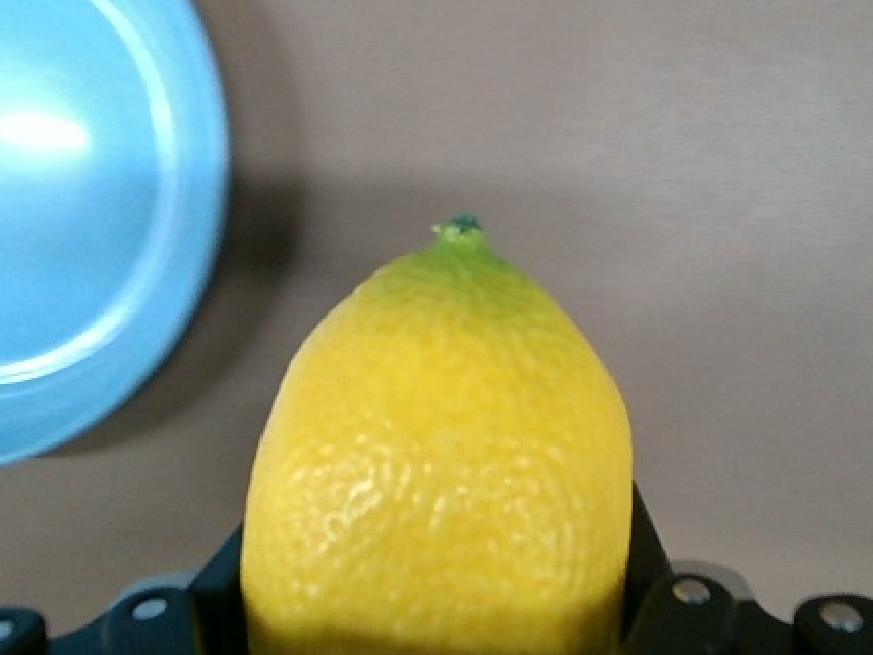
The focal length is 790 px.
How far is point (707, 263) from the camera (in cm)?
25.1
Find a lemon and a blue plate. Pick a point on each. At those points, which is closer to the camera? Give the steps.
Lemon: at (438, 546), depth ≈ 9.9 cm
Blue plate: at (39, 118), depth ≈ 25.6 cm
Compare the depths: 9.9 < 25.6
Closer to the camera: lemon
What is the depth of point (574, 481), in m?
0.107
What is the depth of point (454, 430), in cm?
10.4
